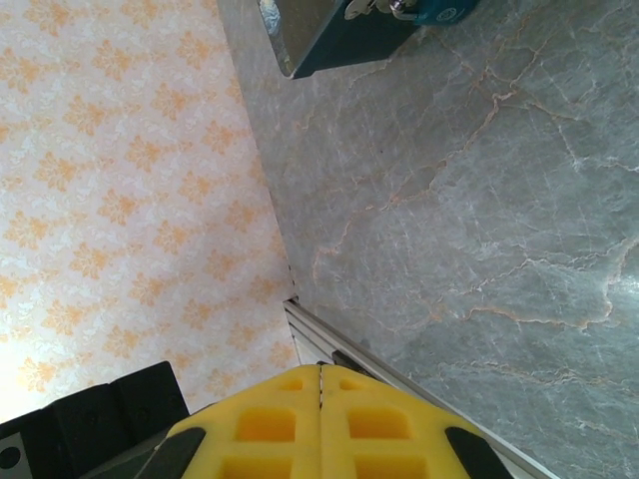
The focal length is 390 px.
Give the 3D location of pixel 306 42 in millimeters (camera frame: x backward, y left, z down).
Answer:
(-213, 10, -106)

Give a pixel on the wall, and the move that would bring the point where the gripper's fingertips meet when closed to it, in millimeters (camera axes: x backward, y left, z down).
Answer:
(120, 150), offset (-520, 322, -171)

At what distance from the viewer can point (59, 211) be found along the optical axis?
0.587m

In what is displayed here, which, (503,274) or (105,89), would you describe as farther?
(105,89)

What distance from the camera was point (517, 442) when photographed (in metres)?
0.276

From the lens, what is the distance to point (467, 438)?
2.38 inches

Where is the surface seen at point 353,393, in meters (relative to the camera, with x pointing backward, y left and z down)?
(-0.075, -0.006, 0.030)

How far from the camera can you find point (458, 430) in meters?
0.062

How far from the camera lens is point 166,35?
62.2cm

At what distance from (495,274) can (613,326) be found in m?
0.069

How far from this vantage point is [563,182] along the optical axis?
18.7 cm

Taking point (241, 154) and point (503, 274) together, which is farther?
point (241, 154)

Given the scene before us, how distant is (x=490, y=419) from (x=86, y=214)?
609 millimetres

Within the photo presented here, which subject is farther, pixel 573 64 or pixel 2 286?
pixel 2 286

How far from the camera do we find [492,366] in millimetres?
275

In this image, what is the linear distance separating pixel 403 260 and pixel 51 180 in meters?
0.546

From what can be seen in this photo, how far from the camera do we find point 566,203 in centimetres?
18.8
